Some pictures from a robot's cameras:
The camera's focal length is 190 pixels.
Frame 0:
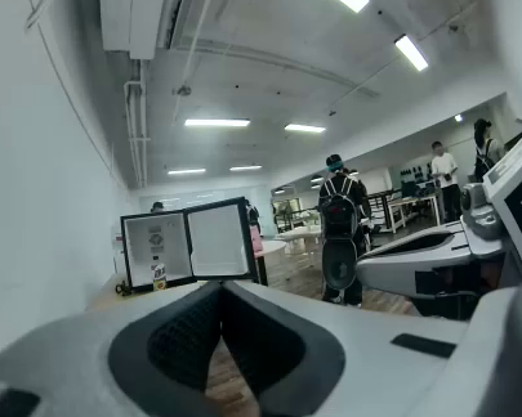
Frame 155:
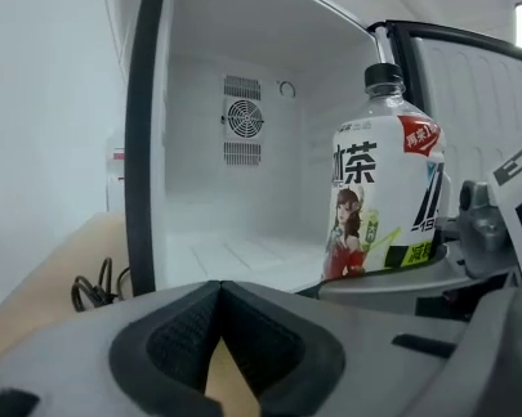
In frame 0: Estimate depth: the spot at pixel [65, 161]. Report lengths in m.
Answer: 0.91 metres
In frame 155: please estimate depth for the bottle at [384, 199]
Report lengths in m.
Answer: 0.12 metres
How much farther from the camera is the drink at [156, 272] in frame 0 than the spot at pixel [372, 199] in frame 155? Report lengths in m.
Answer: 0.84 metres
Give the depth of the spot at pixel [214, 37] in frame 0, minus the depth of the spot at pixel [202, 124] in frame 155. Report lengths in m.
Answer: 1.70 metres
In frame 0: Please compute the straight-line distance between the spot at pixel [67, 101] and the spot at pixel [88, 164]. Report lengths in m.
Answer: 0.78 metres
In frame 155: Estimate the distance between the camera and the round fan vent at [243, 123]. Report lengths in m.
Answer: 0.39 metres
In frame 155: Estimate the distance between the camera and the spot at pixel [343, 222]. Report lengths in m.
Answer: 0.15 metres
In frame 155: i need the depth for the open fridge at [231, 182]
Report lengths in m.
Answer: 0.39 metres
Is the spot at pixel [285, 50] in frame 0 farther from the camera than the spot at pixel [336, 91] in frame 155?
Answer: yep
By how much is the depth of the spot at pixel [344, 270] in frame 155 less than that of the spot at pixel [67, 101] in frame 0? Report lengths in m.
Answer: 0.72 metres
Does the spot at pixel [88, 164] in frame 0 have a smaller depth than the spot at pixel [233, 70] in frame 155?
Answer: nope
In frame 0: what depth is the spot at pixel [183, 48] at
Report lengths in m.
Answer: 1.97 metres
